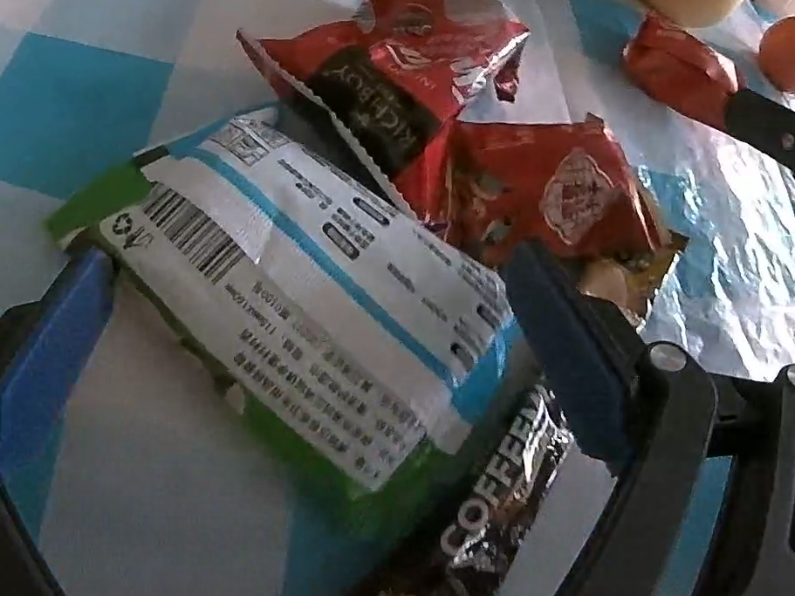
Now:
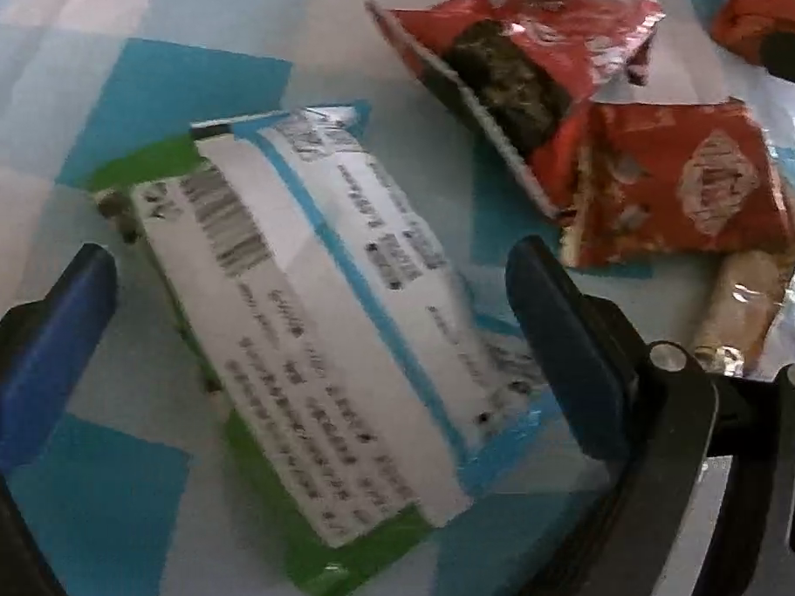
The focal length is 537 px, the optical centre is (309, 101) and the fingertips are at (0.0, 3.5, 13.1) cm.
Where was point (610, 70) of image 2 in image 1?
[474, 90]
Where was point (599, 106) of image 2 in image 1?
[460, 124]
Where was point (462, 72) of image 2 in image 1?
[327, 98]
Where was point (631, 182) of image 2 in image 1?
[493, 198]
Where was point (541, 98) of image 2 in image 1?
[405, 119]
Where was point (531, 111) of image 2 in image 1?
[396, 132]
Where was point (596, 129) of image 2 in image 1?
[458, 147]
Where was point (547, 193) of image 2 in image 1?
[414, 207]
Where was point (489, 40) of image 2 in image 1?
[353, 66]
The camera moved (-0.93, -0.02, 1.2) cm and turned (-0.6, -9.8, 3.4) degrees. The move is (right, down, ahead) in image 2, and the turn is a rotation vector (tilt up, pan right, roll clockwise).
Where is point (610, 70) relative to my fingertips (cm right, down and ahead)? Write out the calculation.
In image 1: (474, 90)
Lens distortion: too large to triangulate
Depth: about 11.7 cm
Right of the camera: about 7.4 cm
Down from the camera: about -0.8 cm
From the fingertips = (right, down, depth) - fingertips = (7.4, -0.8, 11.7) - (0.0, 3.5, 13.1) = (7.4, -4.3, -1.4) cm
Between the fingers? no
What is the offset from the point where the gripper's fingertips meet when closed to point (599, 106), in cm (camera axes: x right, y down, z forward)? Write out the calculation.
In image 1: (460, 124)
Lens distortion: too large to triangulate
Depth: about 13.7 cm
Right of the camera: about 8.2 cm
Down from the camera: about 0.1 cm
From the fingertips = (right, down, depth) - fingertips = (8.2, 0.1, 13.7) - (0.0, 3.5, 13.1) = (8.2, -3.4, 0.6) cm
Between the fingers? no
